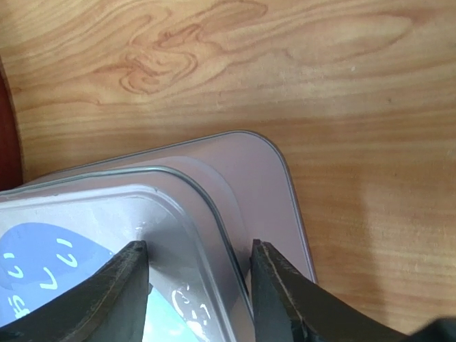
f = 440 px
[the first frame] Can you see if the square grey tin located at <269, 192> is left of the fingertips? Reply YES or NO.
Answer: NO
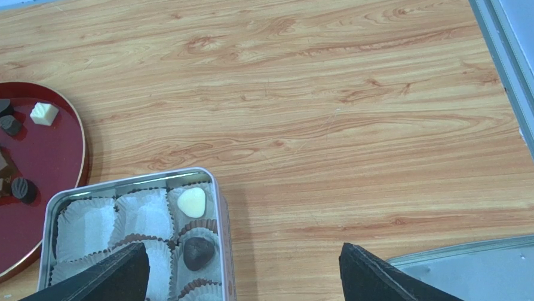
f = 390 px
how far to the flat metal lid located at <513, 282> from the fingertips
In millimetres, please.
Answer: 325
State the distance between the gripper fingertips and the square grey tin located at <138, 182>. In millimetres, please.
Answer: 290
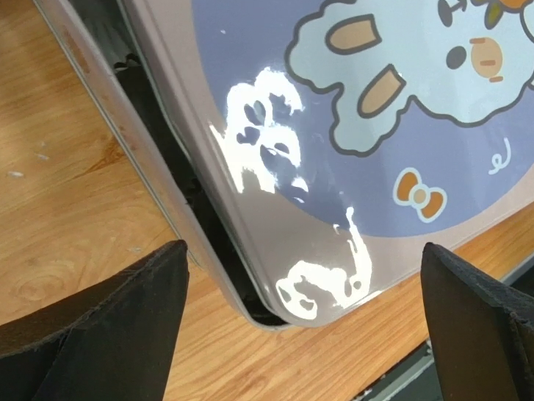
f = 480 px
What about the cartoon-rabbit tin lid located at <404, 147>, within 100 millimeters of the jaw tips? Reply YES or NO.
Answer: YES
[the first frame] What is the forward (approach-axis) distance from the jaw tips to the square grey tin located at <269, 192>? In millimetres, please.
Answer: 28
